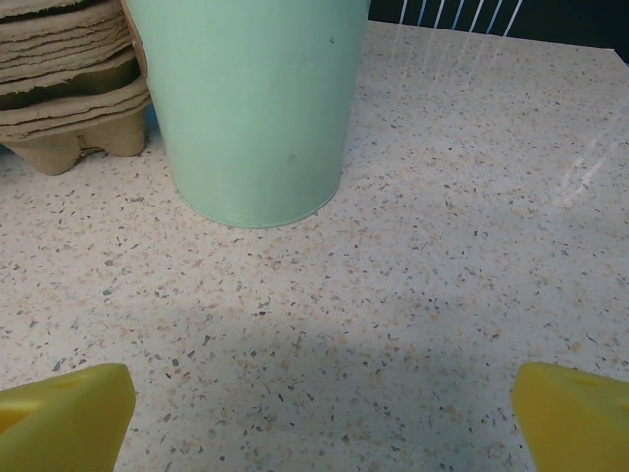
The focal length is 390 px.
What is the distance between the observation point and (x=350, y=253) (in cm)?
20.7

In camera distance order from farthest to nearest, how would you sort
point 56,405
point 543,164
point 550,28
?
point 550,28
point 543,164
point 56,405

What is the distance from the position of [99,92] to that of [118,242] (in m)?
0.073

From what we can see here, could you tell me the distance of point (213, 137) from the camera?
0.551 ft

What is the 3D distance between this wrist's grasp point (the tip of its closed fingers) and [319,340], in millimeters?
83

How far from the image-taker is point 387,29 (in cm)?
38.4

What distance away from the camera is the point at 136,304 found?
179 millimetres

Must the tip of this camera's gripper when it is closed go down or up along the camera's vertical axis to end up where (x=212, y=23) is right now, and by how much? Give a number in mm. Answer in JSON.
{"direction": "up", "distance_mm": 108}

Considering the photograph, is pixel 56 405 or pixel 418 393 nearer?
pixel 56 405

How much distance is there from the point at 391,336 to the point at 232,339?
7.3 cm

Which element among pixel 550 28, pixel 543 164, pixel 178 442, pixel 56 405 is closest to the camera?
pixel 56 405

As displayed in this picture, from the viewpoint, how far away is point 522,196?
0.246 metres

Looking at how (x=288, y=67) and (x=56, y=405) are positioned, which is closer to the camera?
(x=56, y=405)

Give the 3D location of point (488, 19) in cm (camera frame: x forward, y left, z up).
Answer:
(38.8, -17.6, 22.5)

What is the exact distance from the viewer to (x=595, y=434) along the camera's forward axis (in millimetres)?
68

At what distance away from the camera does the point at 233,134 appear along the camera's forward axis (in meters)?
0.165

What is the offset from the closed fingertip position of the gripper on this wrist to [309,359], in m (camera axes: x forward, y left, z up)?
(0.076, 0.004, -0.018)

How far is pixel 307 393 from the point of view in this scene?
16.0cm

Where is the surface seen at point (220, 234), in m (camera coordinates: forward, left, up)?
(0.208, 0.051, 0.003)

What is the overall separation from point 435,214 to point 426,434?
124mm

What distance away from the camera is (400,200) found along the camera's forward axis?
0.235 m

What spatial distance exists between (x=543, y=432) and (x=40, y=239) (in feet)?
0.745

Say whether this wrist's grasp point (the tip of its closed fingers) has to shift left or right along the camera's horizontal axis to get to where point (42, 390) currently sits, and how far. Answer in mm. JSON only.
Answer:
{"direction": "left", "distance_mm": 55}

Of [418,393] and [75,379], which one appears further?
[418,393]

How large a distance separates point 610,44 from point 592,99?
12.5 centimetres

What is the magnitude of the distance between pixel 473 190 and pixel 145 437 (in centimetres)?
22.1

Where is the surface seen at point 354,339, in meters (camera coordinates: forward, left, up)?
(0.176, -0.018, -0.046)
